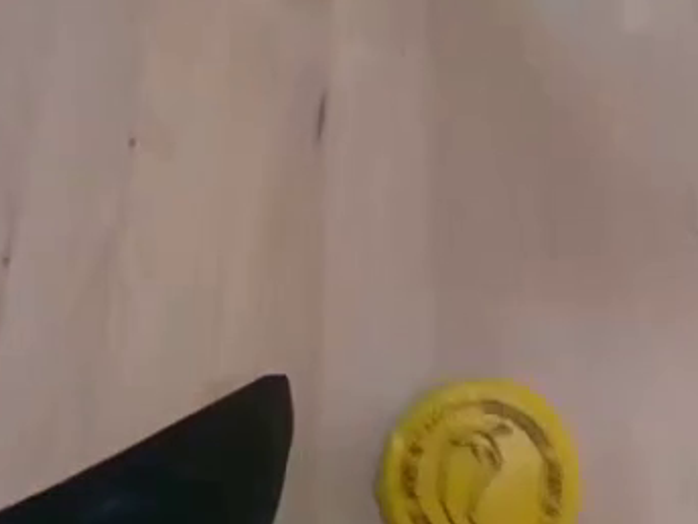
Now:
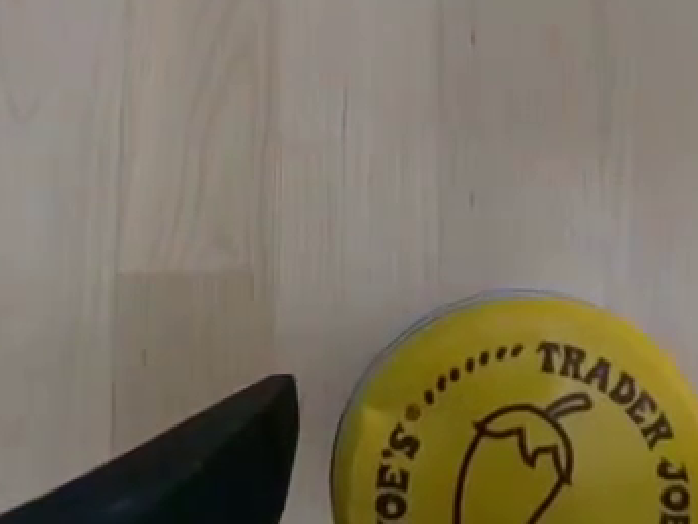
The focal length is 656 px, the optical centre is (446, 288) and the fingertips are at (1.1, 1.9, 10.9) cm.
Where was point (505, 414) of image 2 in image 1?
[466, 435]
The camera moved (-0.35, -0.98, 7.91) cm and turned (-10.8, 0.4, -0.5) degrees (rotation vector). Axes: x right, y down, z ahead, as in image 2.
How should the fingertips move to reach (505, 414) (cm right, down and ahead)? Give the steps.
Match in image 1: (466, 435)
Lens distortion: small
Corrected for the turn = (466, 435) rotated by (10.8, -0.4, 0.5) degrees = (460, 309)
Shift in y = 309 - 414 = -105 px
Pixels from centre = 309 - 288 = 21 px
Depth = (focal length * move down - pixels from centre * move ahead) / shift = (656 * (-0.98) - 21 * 7.91) / (-105) = (-642.88 - 166.11) / (-105) = -808.99 / (-105) = 7.7 cm
Right of the camera = (x - centre x) * depth / focal length = (505 - 446) * 7.7 / 656 = 0.7 cm
Down from the camera = (y - centre y) * depth / focal length = (414 - 288) * 7.7 / 656 = 1.5 cm
Offset = (right, down, depth) - fingertips = (0.7, 1.5, 7.7) - (1.1, 1.9, 10.9) = (-0.4, -0.4, -3.2) cm
Would the fingertips close on that exact spot? maybe
